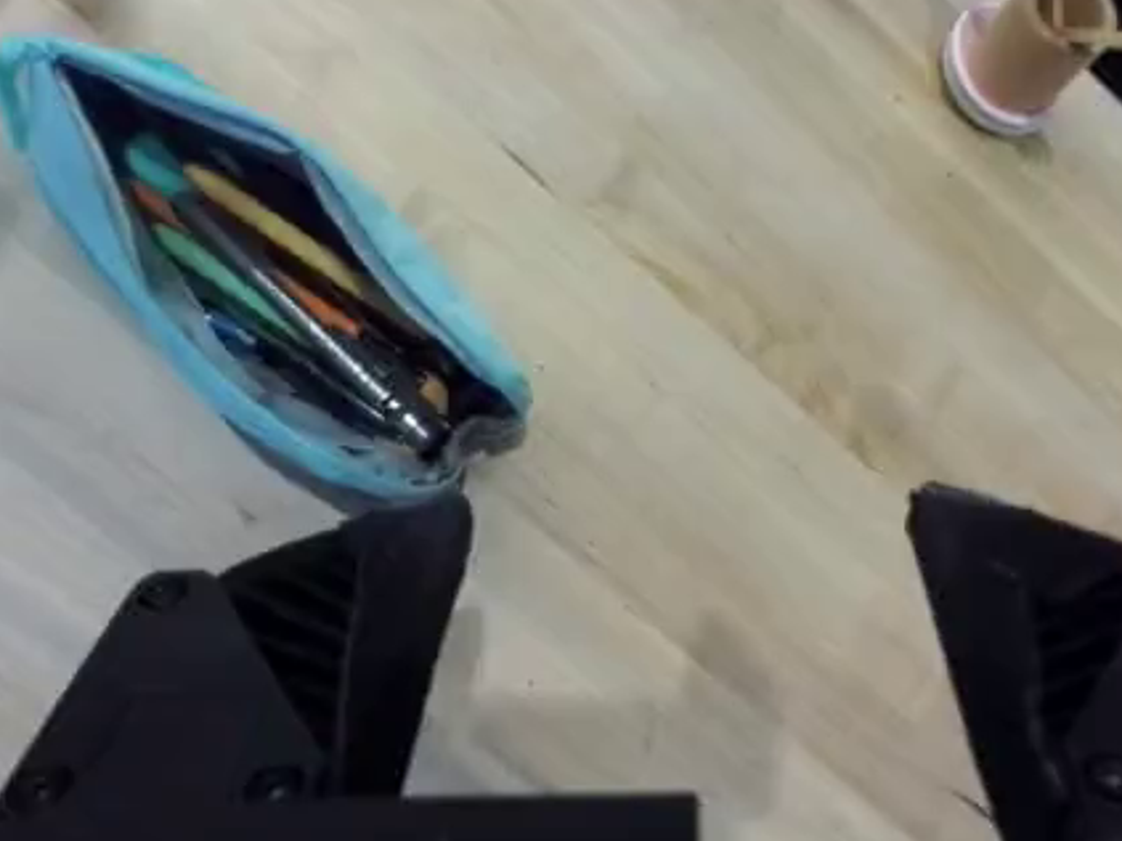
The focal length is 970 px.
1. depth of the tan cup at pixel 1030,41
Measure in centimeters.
52.1 centimeters
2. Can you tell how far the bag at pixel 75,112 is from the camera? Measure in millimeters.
335 millimeters
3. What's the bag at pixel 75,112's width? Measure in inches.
3.7 inches
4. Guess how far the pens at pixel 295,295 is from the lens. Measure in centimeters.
39.8 centimeters
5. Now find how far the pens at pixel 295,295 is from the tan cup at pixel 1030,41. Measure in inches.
15.7 inches
